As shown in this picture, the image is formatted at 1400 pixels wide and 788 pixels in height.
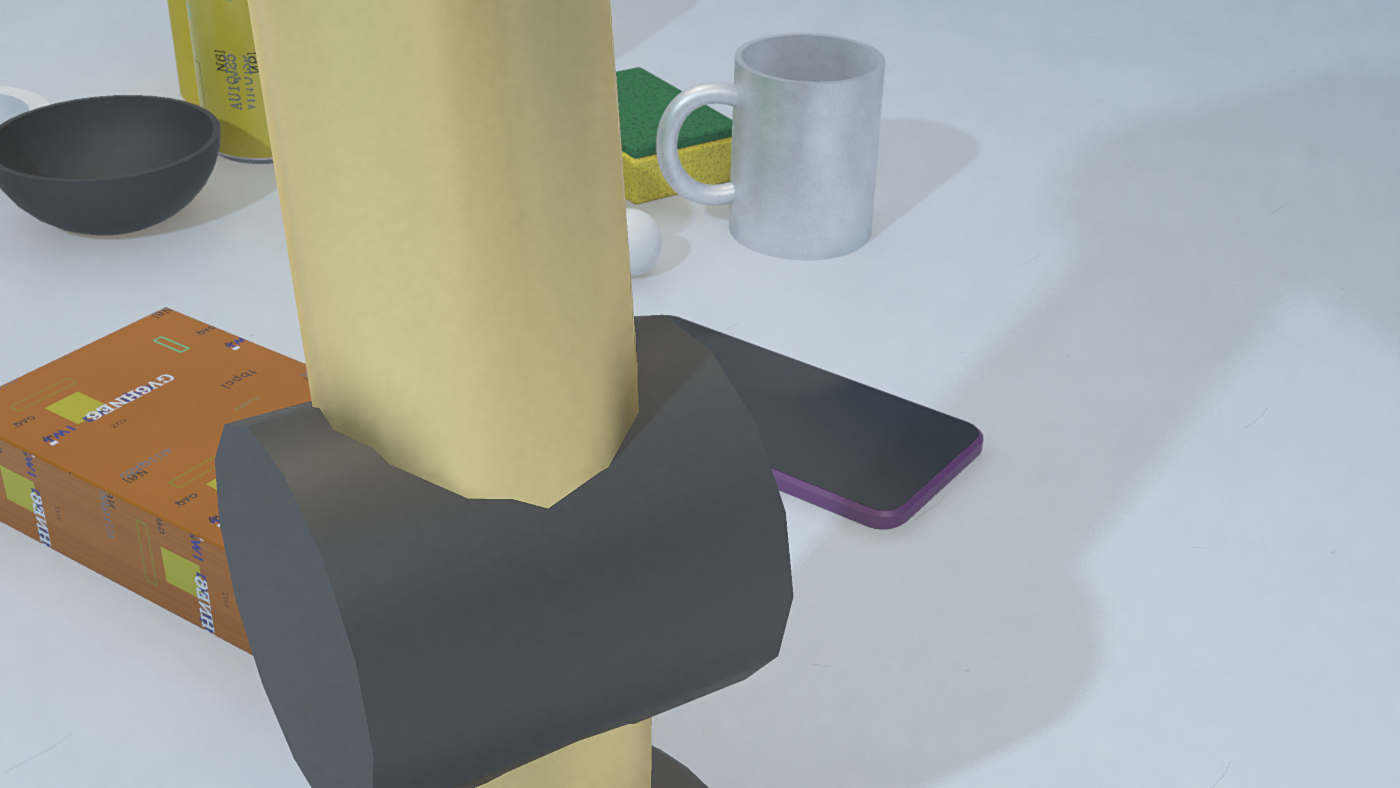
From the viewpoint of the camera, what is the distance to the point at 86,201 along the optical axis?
757 mm

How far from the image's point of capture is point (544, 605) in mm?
327

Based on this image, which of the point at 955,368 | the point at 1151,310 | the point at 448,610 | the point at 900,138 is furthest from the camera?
the point at 900,138

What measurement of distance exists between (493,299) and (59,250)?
53.9 centimetres

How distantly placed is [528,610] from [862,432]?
0.33m

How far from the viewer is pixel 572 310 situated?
321 mm

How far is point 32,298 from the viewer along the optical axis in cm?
74.0

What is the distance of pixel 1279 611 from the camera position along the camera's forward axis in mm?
568

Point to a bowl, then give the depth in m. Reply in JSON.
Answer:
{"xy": [108, 151], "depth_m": 0.841}

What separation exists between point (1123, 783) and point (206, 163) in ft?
1.68

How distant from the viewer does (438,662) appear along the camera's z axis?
12.51 inches

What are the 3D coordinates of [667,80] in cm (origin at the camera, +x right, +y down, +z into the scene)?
(-1.9, -18.4, 99.2)

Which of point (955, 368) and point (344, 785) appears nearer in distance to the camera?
point (344, 785)

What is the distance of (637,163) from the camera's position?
82.6 centimetres

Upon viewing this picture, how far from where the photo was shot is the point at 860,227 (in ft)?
2.61

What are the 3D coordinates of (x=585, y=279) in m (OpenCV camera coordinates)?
(-0.022, -0.022, 0.321)

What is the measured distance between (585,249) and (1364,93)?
0.81 meters

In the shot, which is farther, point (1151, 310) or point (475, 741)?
point (1151, 310)
